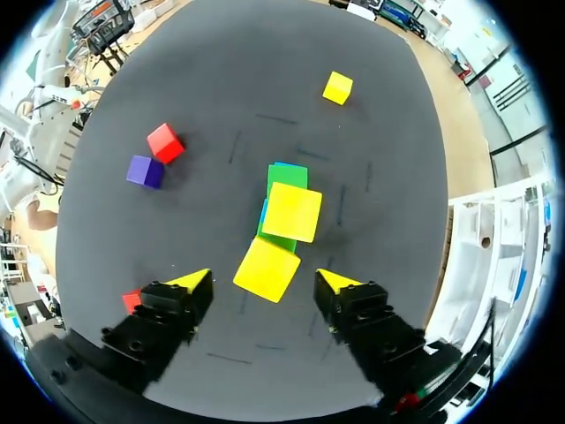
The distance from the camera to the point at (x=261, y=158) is 20.0 cm.
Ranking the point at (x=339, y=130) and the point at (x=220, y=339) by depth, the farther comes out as the point at (x=339, y=130).
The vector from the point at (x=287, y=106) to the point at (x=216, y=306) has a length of 25.1 cm.
